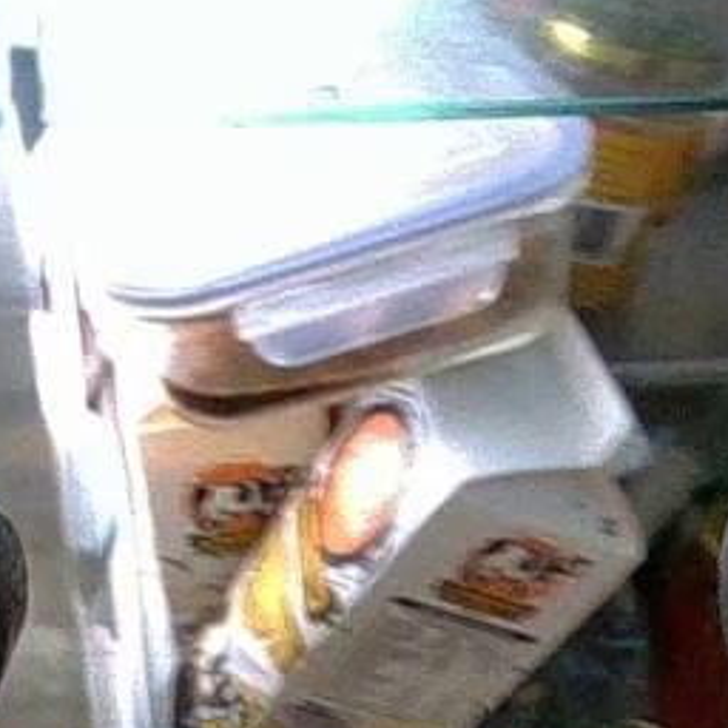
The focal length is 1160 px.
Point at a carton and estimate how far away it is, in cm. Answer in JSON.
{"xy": [459, 527], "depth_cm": 30.8}
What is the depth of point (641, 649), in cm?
37.5
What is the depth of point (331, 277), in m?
0.278
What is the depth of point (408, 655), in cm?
34.2
